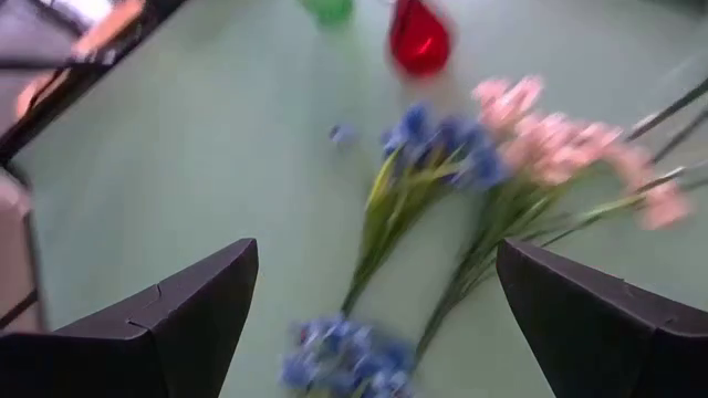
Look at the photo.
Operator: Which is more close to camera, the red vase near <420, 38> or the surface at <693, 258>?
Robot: surface at <693, 258>
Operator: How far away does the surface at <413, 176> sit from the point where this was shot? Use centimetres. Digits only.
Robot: 28.4
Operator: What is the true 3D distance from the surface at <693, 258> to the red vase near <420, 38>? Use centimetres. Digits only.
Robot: 27.4
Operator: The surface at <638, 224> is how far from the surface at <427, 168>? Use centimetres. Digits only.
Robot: 16.1
